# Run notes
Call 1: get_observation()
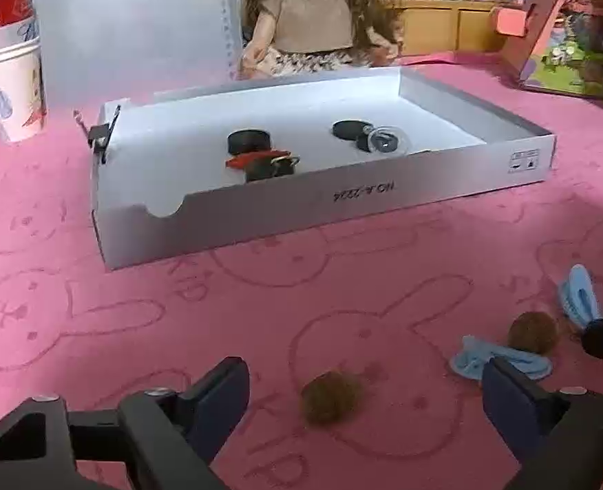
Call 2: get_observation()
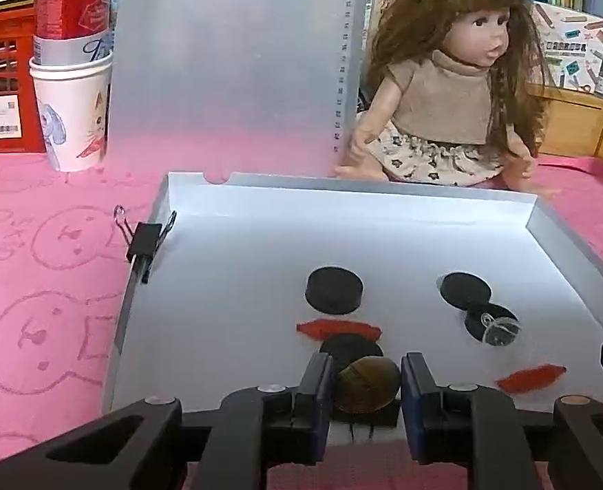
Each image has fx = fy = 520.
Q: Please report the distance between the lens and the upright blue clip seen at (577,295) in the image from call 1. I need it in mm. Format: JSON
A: {"estimate_mm": 207}
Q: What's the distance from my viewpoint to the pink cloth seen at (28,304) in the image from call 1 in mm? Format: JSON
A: {"estimate_mm": 236}
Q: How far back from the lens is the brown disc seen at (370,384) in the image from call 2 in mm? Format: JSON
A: {"estimate_mm": 151}
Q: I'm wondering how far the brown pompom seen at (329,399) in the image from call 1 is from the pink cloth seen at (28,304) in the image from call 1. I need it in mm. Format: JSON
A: {"estimate_mm": 165}
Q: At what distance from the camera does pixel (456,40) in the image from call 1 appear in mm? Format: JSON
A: {"estimate_mm": 686}
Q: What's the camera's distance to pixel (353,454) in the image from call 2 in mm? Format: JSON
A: {"estimate_mm": 187}
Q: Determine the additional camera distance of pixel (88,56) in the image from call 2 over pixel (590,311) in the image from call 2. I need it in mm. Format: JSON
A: {"estimate_mm": 59}
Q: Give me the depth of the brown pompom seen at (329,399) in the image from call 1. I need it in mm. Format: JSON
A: {"estimate_mm": 170}
